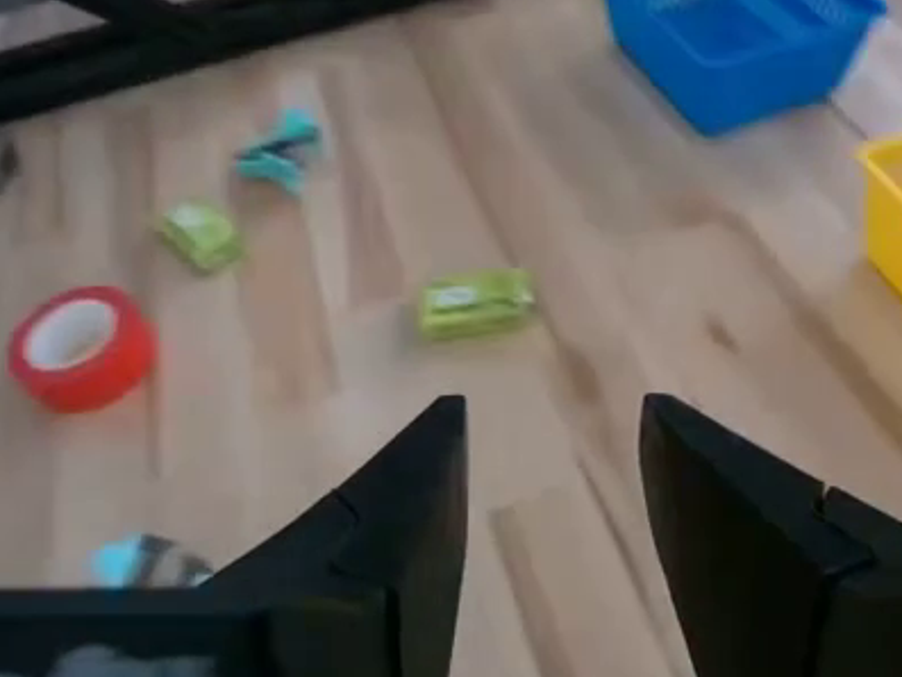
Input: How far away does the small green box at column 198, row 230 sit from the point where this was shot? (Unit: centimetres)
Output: 40.5 cm
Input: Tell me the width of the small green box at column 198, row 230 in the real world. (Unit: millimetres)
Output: 31 mm
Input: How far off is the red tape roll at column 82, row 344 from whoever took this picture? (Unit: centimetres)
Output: 36.7 cm
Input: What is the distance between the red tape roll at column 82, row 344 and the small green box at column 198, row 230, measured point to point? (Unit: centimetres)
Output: 8.4 cm
